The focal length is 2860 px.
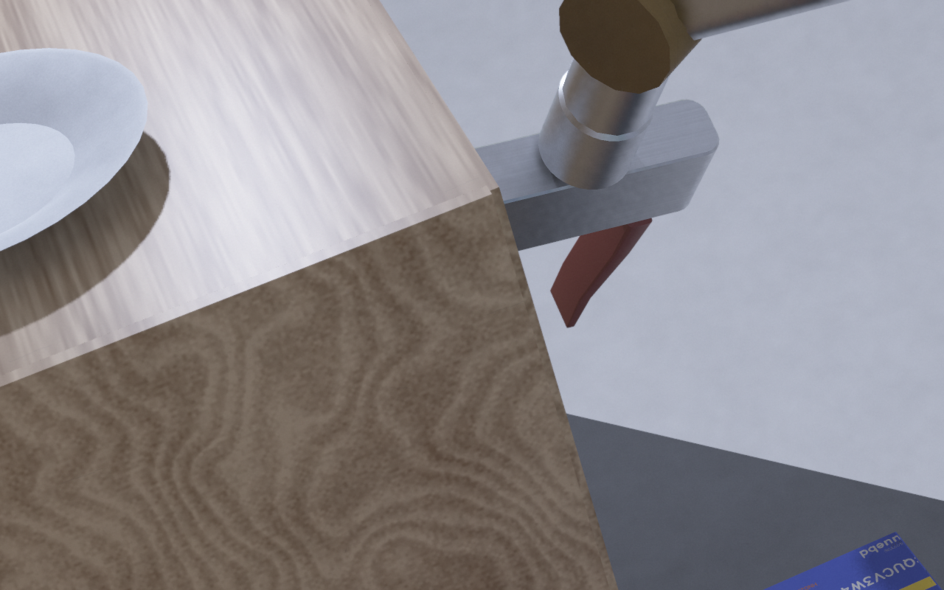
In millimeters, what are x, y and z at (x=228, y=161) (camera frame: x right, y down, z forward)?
(-86, -47, 1013)

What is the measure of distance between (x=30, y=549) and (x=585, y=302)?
1.524ft

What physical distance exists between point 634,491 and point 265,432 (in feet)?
1.765

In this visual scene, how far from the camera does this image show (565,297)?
1393 mm

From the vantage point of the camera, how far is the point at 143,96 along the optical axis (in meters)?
1.032

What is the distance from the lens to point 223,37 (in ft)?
3.563

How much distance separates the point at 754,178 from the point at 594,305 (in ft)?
0.799

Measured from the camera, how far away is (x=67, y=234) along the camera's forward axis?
1.001m

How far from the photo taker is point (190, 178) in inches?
39.80

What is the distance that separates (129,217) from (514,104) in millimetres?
2256

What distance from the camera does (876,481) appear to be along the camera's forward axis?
2577 millimetres

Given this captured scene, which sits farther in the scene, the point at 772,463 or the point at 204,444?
the point at 772,463

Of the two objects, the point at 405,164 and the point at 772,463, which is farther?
the point at 772,463

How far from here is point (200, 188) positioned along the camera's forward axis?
3.293 feet

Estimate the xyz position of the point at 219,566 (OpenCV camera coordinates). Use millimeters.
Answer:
(-88, 95, 999)

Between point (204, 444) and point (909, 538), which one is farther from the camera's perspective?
point (909, 538)

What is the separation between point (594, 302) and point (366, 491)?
190.7 cm

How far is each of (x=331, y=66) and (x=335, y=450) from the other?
0.150m

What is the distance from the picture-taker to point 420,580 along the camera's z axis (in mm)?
1029

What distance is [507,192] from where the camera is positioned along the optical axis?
4.087ft

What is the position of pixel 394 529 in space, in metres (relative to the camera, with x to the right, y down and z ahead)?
(-0.028, 0.083, 1.014)
